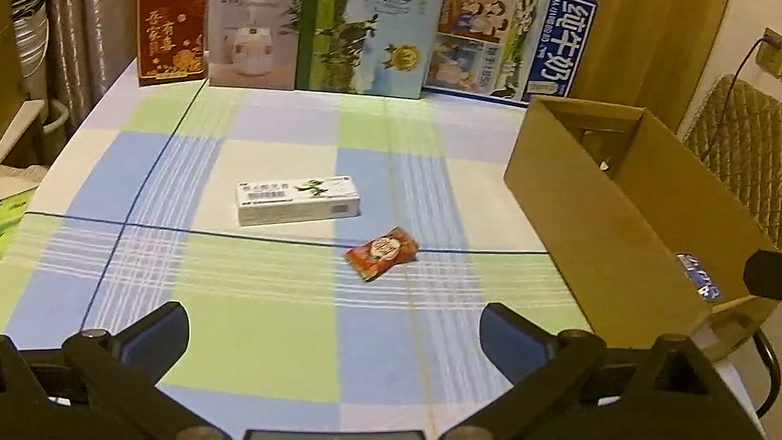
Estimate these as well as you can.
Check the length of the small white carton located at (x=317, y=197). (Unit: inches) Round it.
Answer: 5in
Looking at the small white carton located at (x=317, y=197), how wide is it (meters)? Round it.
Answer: 0.04m
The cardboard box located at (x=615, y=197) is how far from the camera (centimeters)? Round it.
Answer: 37cm
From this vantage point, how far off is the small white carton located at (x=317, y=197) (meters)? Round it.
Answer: 0.47m
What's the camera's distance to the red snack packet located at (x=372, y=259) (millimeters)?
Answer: 440mm
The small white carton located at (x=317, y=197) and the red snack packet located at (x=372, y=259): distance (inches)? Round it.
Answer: 3in
